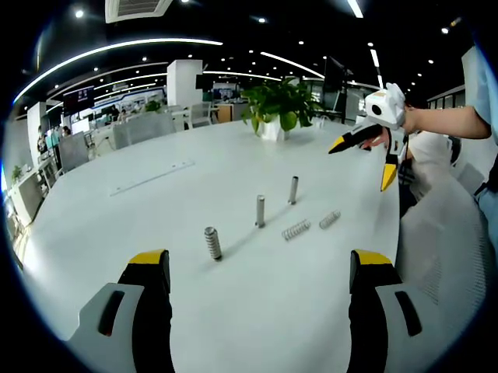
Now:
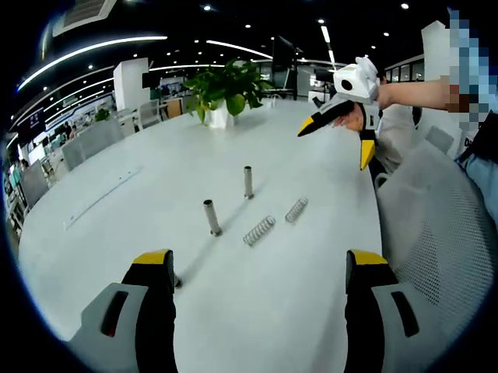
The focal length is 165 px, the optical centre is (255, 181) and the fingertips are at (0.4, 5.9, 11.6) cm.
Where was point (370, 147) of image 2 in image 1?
[392, 171]
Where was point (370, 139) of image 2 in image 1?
[393, 163]
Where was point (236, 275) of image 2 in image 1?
[270, 260]
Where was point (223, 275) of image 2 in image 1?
[260, 258]
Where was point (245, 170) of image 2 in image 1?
[293, 179]
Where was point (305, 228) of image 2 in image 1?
[334, 235]
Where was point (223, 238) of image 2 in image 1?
[265, 231]
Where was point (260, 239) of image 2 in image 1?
[296, 237]
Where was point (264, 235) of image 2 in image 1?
[299, 234]
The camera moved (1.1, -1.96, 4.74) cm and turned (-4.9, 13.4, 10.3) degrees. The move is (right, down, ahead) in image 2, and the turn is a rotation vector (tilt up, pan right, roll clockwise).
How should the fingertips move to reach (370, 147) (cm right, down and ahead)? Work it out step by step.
Same point in image 1: (392, 171)
Lens distortion: too large to triangulate
Estimated depth ≈ 20.2 cm
Right of the camera ≈ 17.4 cm
Down from the camera ≈ -5.2 cm
Offset = (right, down, depth) - fingertips = (17.4, -5.2, 20.2) - (0.4, 5.9, 11.6) = (17.0, -11.1, 8.6) cm
Between the fingers? no
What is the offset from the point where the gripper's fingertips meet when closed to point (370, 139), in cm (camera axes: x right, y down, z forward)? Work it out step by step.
Same point in image 1: (393, 163)
Lens distortion: too large to triangulate
Estimated depth ≈ 20.7 cm
Right of the camera ≈ 18.1 cm
Down from the camera ≈ -6.6 cm
Offset = (right, down, depth) - fingertips = (18.1, -6.6, 20.7) - (0.4, 5.9, 11.6) = (17.7, -12.5, 9.1) cm
Between the fingers? no
